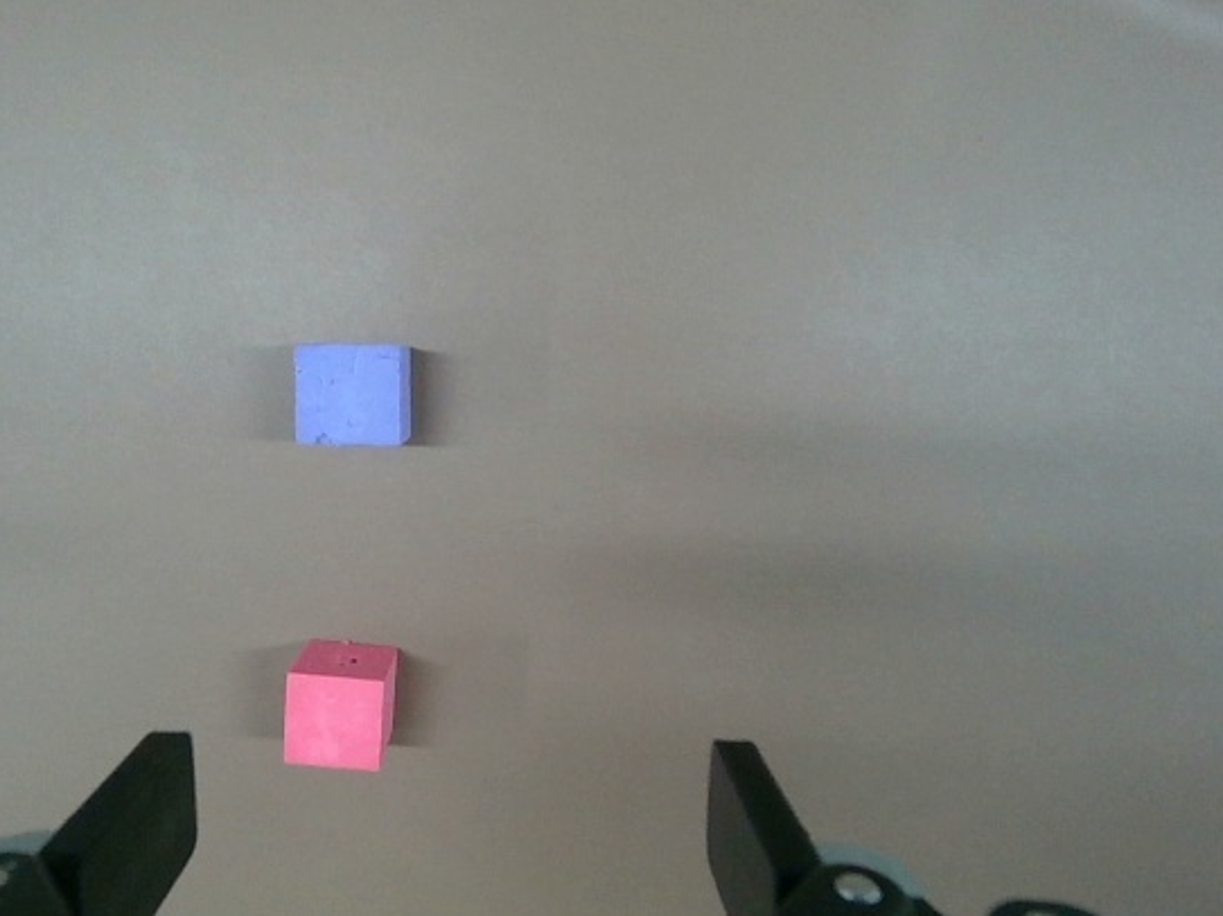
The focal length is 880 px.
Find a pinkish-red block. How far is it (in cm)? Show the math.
Position in the image: (344, 680)
Edge pixels: (333, 765), (345, 642)
Apparent span = sqrt((345 - 333)^2 + (765 - 642)^2) = 124 px
Actual span ≈ 7.8 cm
Depth = focal length * actual span / apparent span = 880 * 7.8 / 124 = 55.4 cm
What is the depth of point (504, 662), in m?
0.59
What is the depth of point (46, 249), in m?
0.56
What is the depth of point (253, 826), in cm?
60.7
